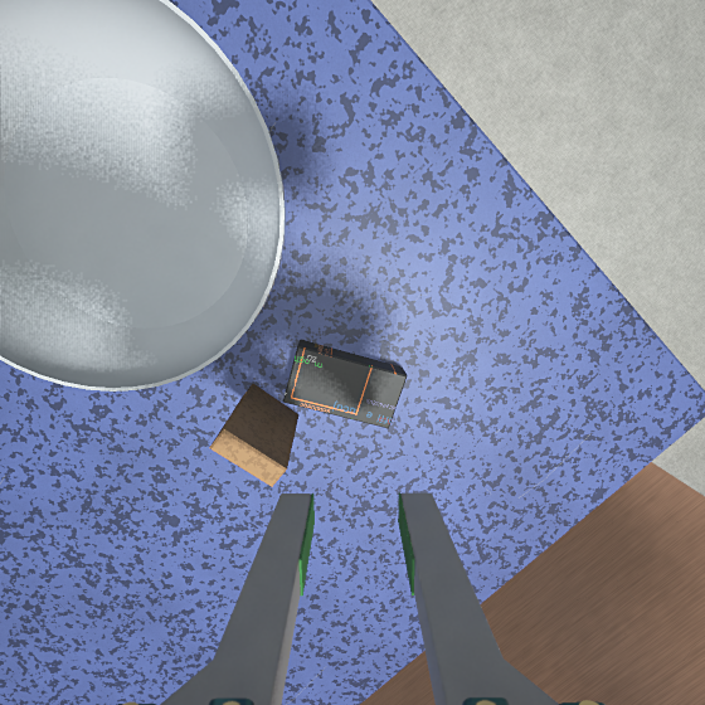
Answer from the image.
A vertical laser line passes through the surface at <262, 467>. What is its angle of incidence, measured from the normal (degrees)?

0 deg.

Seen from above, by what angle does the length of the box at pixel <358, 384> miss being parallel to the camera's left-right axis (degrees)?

17 deg.

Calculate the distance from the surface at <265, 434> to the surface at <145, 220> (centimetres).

10.3 cm.

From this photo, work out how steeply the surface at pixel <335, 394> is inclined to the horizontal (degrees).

0 deg.

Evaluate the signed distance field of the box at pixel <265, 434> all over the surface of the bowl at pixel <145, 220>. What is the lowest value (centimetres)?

2.2 cm.

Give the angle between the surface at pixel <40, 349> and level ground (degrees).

68 deg.

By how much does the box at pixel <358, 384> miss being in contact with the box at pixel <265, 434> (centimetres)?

0.6 cm.

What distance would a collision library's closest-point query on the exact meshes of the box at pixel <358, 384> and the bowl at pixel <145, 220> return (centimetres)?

2.5 cm.

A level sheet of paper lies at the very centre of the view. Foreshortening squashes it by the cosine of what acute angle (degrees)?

16 deg.

